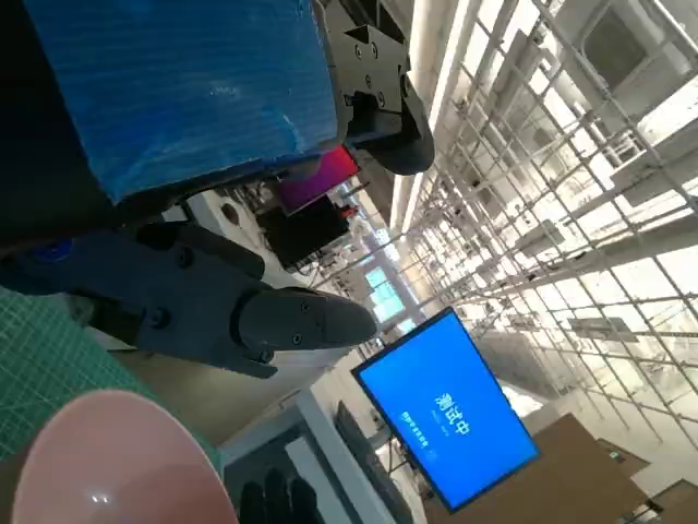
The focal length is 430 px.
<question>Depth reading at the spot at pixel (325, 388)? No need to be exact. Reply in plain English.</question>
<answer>The spot at pixel (325, 388) is at a depth of 4 feet.</answer>
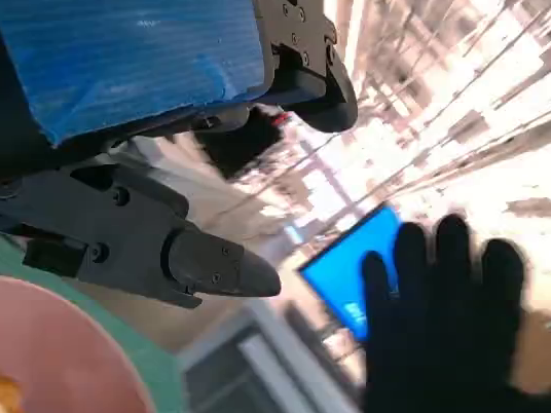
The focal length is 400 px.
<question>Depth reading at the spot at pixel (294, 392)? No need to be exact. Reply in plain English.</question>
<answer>The spot at pixel (294, 392) is at a depth of 4 feet.</answer>
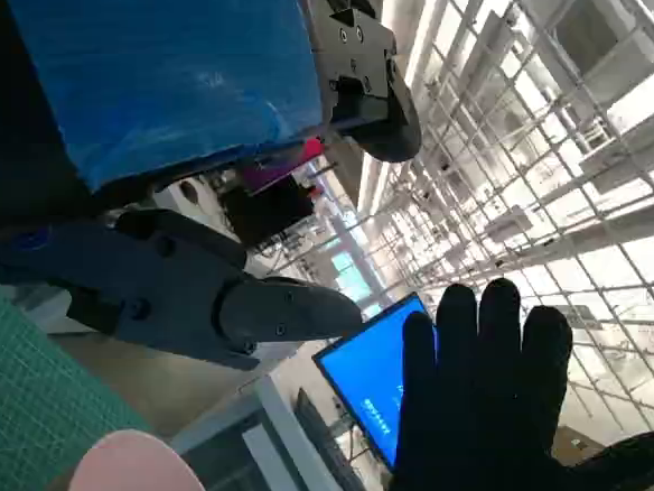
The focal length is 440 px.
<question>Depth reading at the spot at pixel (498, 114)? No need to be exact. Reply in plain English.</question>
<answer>The spot at pixel (498, 114) is at a depth of 12 feet.</answer>
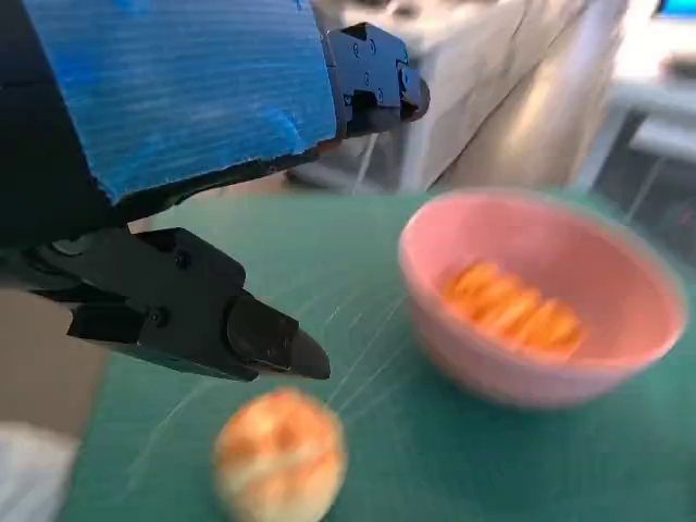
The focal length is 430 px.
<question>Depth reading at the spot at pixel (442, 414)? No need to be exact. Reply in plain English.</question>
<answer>The spot at pixel (442, 414) is at a depth of 1 foot.</answer>
